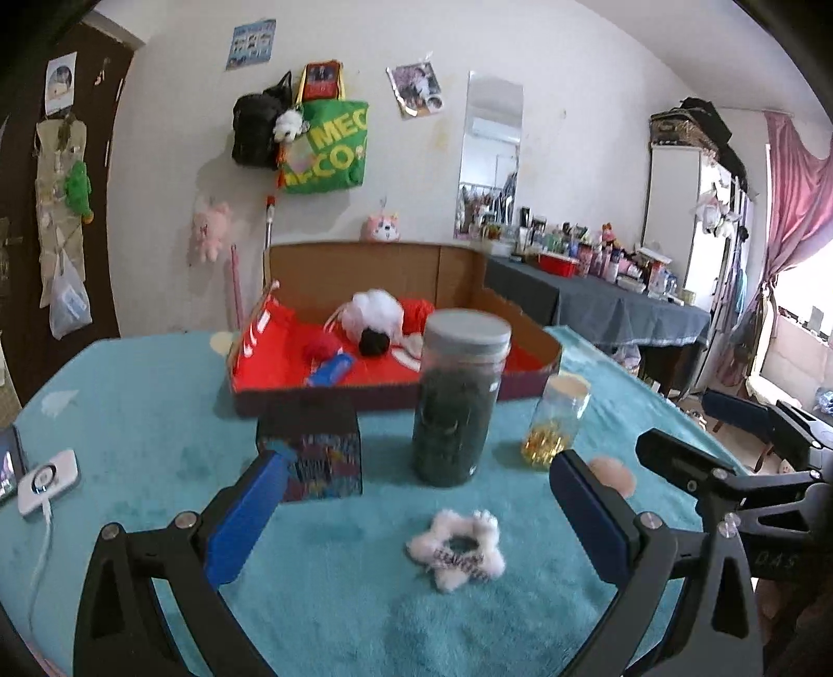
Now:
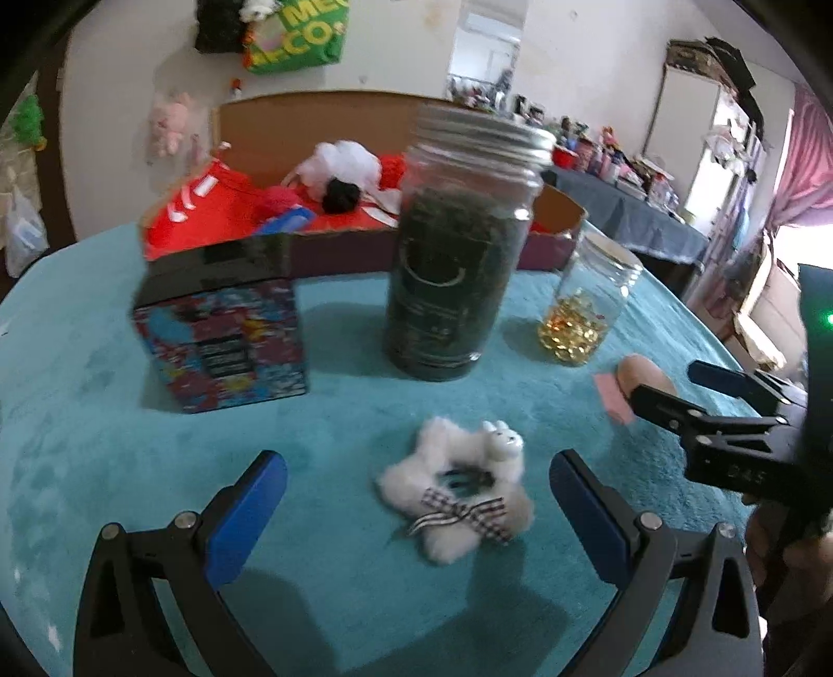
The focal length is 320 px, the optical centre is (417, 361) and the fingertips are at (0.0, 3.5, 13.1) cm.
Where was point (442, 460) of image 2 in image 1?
[446, 533]
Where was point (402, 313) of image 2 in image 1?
[421, 446]
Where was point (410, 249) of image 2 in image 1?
[426, 410]
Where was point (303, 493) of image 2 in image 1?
[358, 553]
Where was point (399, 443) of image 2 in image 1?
[420, 524]
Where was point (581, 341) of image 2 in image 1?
[550, 454]
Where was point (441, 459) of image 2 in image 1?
[445, 532]
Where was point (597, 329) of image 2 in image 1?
[561, 445]
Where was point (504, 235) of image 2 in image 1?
[482, 400]
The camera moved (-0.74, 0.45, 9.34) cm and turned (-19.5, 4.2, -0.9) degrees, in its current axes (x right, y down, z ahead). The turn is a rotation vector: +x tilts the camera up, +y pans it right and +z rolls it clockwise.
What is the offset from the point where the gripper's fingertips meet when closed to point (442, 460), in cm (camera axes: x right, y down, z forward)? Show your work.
Match in image 1: (446, 533)
Lens distortion: too large to triangulate
Estimated depth ~ 12.4 cm
Right of the camera ~ 1.0 cm
Down from the camera ~ 4.0 cm
Offset = (right, down, depth) - fingertips = (1.0, 4.0, 12.4) - (0.0, 3.5, 13.1) = (1.0, 0.5, -0.7) cm
If I closed now, would that point be between the fingertips? yes
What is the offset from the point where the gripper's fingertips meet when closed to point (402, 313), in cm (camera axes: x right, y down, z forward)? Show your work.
Match in image 1: (421, 446)
Lens distortion: too large to triangulate
Estimated depth ~ 14.8 cm
Right of the camera = (x - centre x) * depth / focal length = (402 - 417) * 14.8 / 320 = -0.7 cm
Down from the camera = (y - centre y) * depth / focal length = (313 - 361) * 14.8 / 320 = -2.2 cm
Offset = (right, down, depth) - fingertips = (-0.7, -2.2, 14.8) - (0.0, 3.5, 13.1) = (-0.7, -5.7, 1.7) cm
If I closed now, would that point be between the fingertips? no
